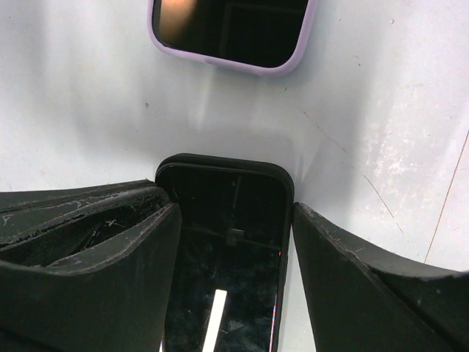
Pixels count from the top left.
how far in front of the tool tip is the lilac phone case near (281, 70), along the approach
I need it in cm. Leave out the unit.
3.3
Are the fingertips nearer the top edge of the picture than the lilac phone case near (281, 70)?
no
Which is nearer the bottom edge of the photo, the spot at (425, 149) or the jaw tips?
the jaw tips
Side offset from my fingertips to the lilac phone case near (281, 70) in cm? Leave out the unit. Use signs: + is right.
2.2
